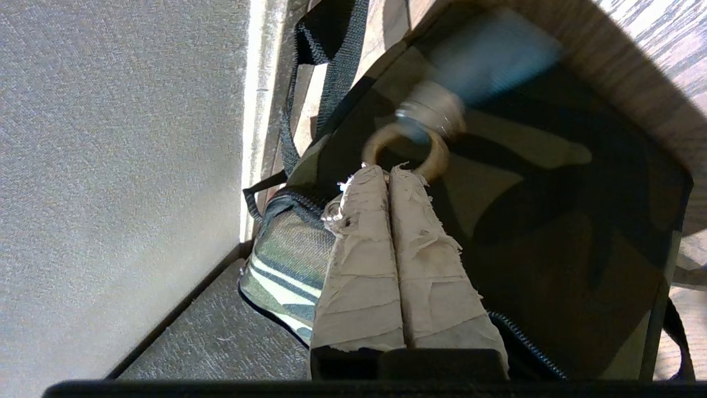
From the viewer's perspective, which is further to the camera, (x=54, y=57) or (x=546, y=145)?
(x=546, y=145)

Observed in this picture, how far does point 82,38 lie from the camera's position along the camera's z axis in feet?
0.48

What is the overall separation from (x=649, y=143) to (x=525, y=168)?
0.10 meters

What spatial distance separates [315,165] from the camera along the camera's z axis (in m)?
0.16

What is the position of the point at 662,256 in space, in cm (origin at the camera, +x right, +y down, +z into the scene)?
(16.2, 3.0, 18.6)

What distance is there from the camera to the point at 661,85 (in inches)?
7.59

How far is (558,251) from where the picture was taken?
168 mm

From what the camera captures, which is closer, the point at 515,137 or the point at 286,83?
the point at 515,137

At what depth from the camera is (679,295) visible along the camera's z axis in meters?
0.27

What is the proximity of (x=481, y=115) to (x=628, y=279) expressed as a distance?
0.358ft

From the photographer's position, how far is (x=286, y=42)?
26.3 cm

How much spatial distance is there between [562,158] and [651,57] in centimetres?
7.1

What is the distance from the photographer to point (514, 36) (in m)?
0.21

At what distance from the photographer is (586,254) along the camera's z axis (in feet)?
0.56

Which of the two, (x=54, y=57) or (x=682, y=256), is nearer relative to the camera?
(x=54, y=57)

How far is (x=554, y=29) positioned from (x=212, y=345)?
68.3cm

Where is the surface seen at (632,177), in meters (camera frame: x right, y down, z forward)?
(0.155, -0.013, 0.198)
